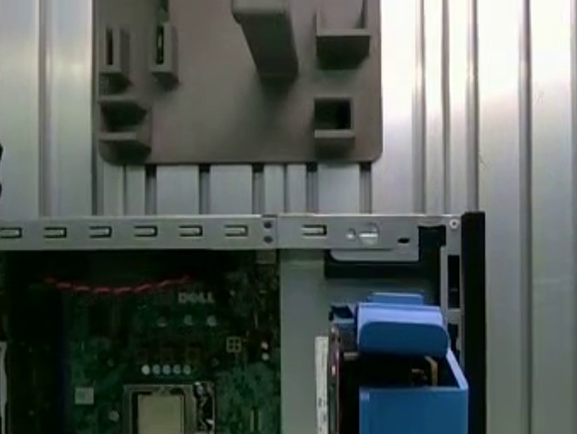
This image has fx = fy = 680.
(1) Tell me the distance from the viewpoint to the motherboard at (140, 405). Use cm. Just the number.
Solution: 47.6
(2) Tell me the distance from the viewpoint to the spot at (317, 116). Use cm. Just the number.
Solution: 48.0
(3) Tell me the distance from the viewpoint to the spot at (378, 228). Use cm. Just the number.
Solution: 32.5
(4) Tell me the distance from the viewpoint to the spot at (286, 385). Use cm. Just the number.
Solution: 33.6
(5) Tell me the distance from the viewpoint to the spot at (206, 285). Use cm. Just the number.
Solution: 47.2
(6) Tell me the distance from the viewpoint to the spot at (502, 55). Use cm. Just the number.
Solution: 50.3
